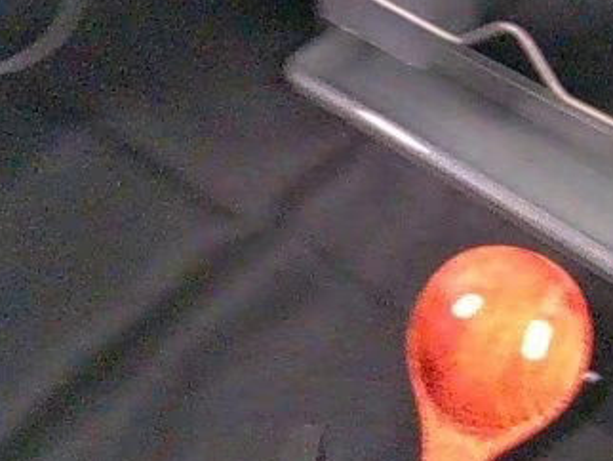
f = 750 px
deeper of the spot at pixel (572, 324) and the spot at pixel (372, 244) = The spot at pixel (372, 244).
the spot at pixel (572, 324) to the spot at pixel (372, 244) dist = 8.9 centimeters.
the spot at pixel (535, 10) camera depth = 37.6 centimeters.
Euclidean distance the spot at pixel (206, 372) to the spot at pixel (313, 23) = 18.5 centimeters.
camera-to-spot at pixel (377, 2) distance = 27.3 centimeters.
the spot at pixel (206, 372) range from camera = 29.1 centimeters.
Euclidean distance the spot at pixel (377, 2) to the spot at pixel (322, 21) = 11.1 centimeters.
